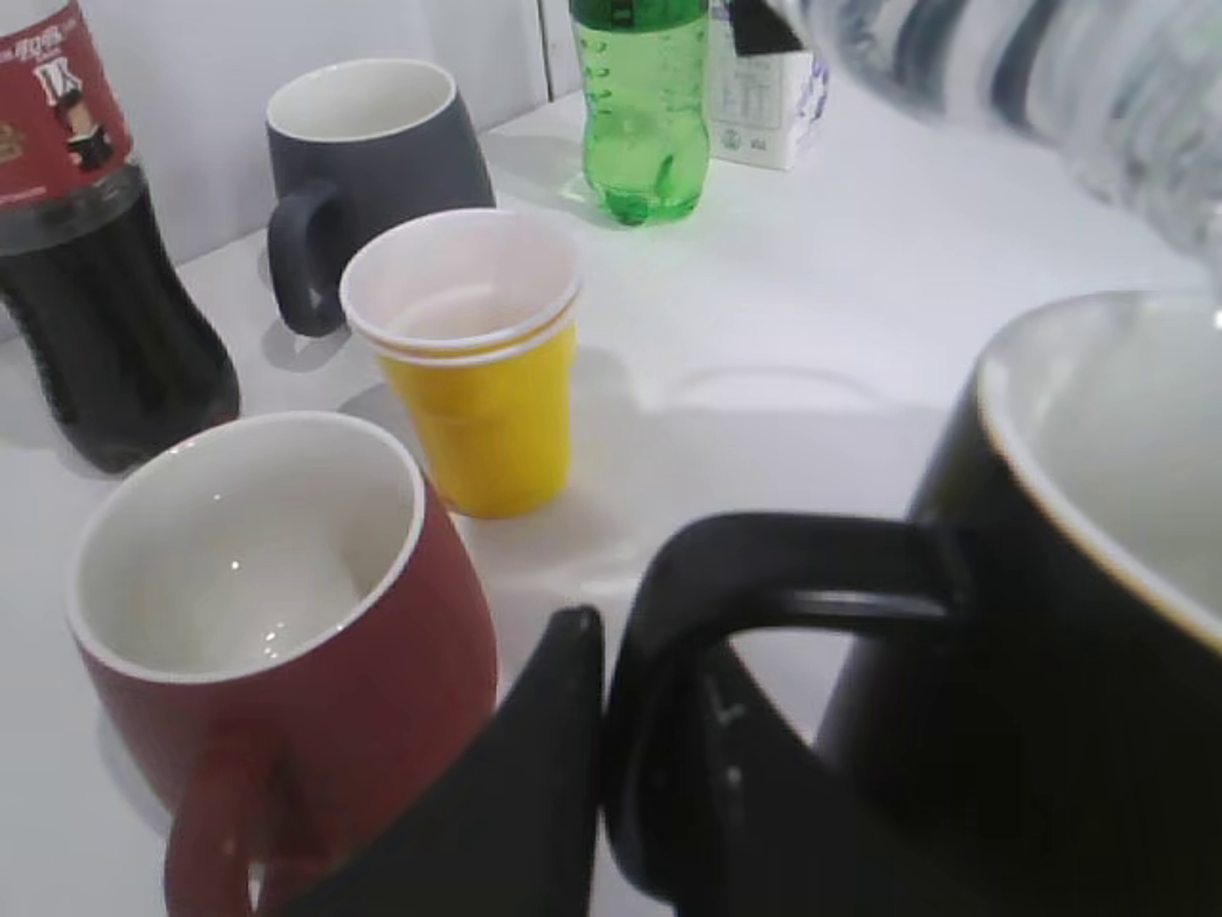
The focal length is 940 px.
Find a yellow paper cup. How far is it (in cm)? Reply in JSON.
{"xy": [468, 354], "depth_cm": 26.0}
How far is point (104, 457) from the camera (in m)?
0.336
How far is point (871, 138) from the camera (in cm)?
48.9
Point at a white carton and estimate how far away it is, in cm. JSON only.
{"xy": [774, 86], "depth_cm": 44.7}
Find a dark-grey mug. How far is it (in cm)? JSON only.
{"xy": [365, 161], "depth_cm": 35.0}
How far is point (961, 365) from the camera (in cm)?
35.6
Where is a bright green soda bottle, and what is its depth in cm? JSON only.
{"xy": [648, 106], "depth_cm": 40.9}
